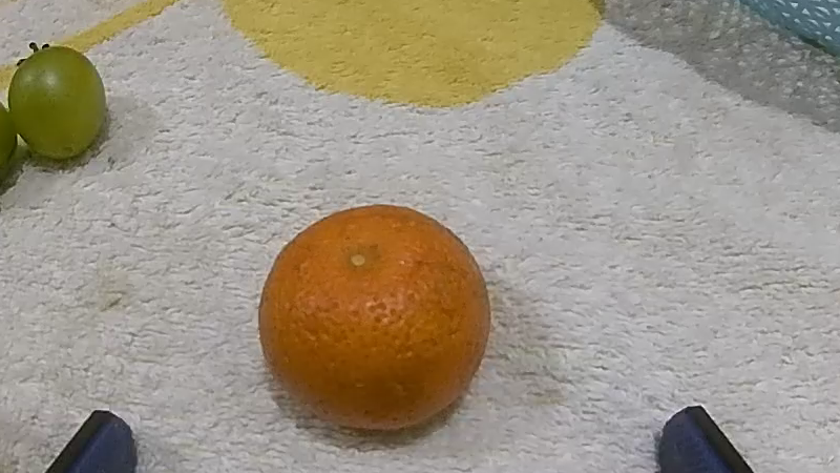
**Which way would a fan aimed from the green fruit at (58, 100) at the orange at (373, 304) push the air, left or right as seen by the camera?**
right

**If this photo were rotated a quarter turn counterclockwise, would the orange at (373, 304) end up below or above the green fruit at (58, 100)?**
above

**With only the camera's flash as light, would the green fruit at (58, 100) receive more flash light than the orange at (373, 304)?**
no

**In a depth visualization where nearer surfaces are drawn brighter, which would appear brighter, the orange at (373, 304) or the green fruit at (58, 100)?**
the orange

